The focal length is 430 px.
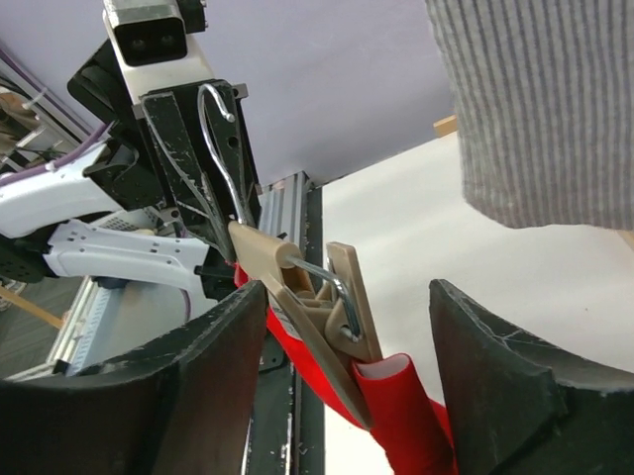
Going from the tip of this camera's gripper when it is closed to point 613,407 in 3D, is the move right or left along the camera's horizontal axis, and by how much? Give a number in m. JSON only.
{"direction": "right", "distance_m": 0.021}

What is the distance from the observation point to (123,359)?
0.084 m

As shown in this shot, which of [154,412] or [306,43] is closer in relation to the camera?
[154,412]

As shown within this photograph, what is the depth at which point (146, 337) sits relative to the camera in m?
0.783

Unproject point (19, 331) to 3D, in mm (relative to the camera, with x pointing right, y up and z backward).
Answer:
(-1838, -581, -2794)

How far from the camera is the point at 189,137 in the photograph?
11.78 inches

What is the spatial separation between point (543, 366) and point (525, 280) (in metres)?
0.463

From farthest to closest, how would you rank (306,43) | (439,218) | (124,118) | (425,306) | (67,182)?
(306,43)
(439,218)
(425,306)
(67,182)
(124,118)

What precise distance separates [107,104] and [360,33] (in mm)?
435

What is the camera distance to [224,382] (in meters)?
0.097

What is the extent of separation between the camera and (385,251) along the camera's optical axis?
62.4 centimetres

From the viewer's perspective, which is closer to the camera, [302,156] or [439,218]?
[439,218]

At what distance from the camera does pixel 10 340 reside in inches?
109.45

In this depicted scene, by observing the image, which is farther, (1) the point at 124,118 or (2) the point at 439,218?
(2) the point at 439,218

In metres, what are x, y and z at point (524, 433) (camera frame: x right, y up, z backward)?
(0.032, -0.031, -0.064)

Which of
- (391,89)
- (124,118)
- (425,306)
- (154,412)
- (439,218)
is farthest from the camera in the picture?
(391,89)

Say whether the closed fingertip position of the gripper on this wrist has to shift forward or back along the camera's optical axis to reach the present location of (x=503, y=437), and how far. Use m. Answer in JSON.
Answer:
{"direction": "back", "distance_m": 0.076}

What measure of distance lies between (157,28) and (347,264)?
0.761ft

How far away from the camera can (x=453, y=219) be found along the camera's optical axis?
596 millimetres

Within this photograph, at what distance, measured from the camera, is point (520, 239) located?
0.520 meters

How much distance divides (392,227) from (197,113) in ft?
1.324

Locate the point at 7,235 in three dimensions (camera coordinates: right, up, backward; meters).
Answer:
(-0.358, 0.003, -0.525)

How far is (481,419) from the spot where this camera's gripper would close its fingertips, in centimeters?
7.1

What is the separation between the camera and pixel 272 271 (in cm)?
16.4

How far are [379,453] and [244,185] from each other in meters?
0.332

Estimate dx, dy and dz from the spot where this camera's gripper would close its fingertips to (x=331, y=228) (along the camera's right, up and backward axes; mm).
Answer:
(15, 33, -570)
